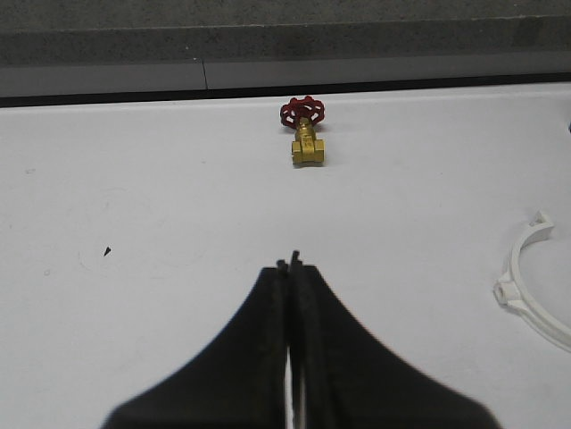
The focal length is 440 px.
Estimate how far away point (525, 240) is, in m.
0.388
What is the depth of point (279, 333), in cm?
8.5
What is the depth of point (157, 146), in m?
0.499
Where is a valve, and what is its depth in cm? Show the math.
Position in the image: (300, 115)
Opposite edges: (301, 100), (306, 162)
Apparent span = √((306 - 301)² + (162 - 100)²) = 62 px
True span ≈ 7.0 cm
Distance from the camera = focal length · true span / apparent span = 440 · 7.0 / 62 = 49.7 cm
